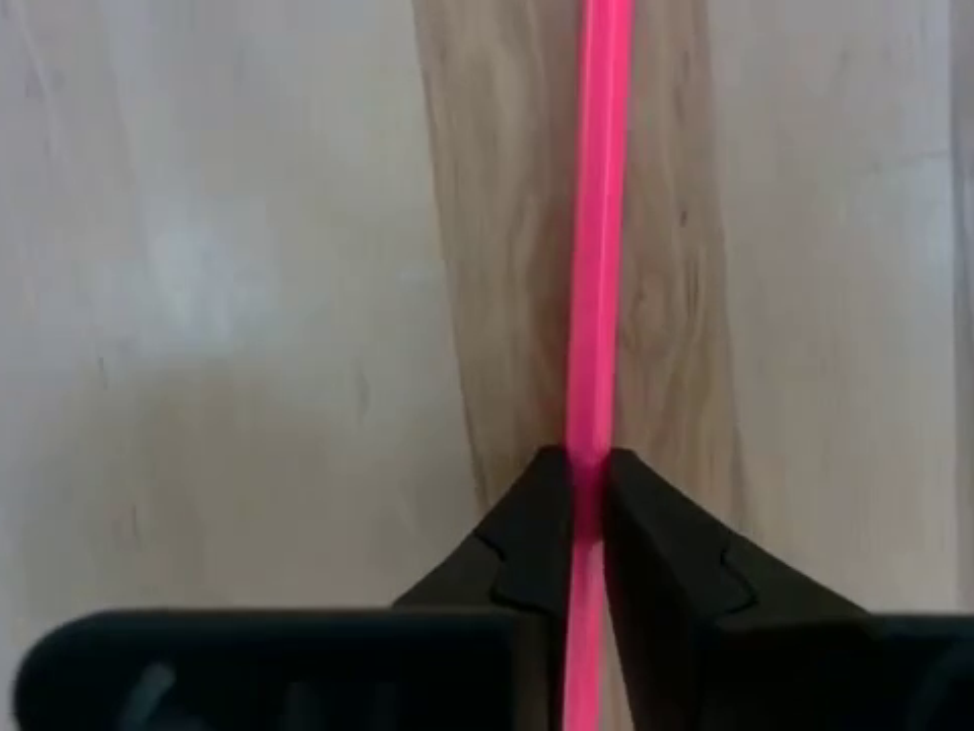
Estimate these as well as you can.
(1) Quick one: in the hand's frame, is the pink pencil seen at (591, 244) up or down from the tool line, and how far? Answer in cm. Just the number. Use signs: + is down.
Solution: -4.1
(2) Could you estimate how far the pink pencil seen at (591, 244) is from the camera? Answer in cm. Just the number.
Solution: 8.9
